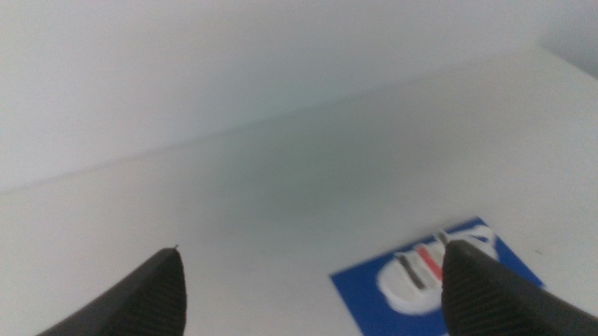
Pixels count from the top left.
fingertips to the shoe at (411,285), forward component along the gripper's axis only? Roughly 0.245 m
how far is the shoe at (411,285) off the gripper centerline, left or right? Right by 0.107 m
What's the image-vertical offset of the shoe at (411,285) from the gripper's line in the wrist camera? Down by 0.192 m
